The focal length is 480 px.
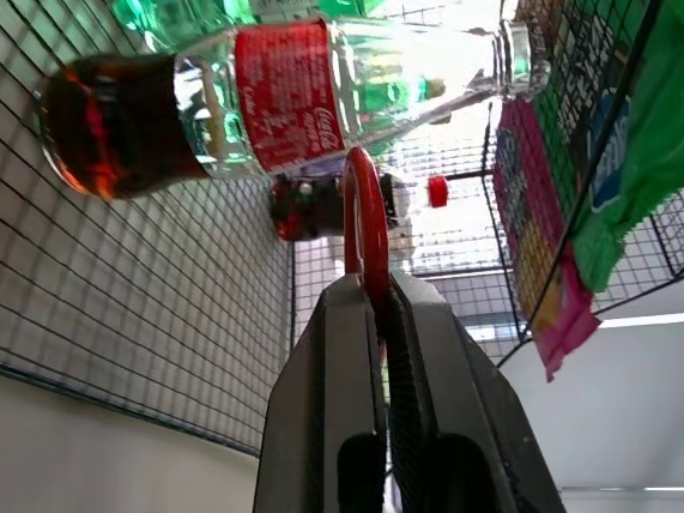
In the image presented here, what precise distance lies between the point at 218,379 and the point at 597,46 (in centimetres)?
25.5

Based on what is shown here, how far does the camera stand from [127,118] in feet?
0.516

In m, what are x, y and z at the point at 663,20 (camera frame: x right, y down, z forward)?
(0.099, -0.073, 0.146)

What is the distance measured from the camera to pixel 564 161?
253 millimetres

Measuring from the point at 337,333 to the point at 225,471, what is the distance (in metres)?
0.244

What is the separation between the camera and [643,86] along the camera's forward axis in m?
0.158

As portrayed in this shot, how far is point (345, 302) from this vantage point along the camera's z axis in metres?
0.080

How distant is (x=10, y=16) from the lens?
159 millimetres

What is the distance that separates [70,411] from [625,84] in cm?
22.8

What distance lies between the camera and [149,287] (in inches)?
8.81

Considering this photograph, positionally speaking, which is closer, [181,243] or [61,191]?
[61,191]

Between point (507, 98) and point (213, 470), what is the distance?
0.238 m

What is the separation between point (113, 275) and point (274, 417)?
0.161 metres

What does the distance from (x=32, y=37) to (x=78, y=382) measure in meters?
0.127

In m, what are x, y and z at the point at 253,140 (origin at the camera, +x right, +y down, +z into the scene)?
(-0.030, -0.039, 0.158)

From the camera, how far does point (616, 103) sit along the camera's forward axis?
0.174 m

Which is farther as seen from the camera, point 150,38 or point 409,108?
point 150,38

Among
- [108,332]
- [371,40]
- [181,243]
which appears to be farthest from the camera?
[181,243]

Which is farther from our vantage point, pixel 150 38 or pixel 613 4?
pixel 150 38

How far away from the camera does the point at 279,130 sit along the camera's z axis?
15.6cm

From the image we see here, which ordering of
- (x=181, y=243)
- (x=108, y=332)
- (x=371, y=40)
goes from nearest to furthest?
1. (x=371, y=40)
2. (x=108, y=332)
3. (x=181, y=243)

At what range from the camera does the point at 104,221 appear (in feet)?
0.650

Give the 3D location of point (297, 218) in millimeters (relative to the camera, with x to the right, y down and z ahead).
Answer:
(-39, -34, 419)
